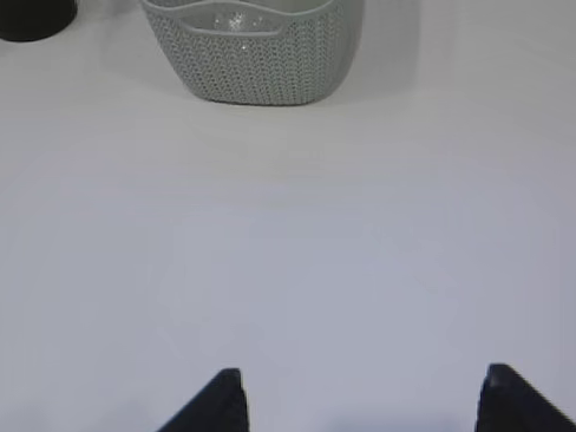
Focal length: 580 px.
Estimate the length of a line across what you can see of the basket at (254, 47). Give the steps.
True span ≈ 16.6 cm
Opposite edges: (163, 53), (354, 53)
Span in the image = 354 − 163 = 191 px
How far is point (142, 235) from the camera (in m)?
0.40
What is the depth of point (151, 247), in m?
0.40
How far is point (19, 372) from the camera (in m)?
0.35
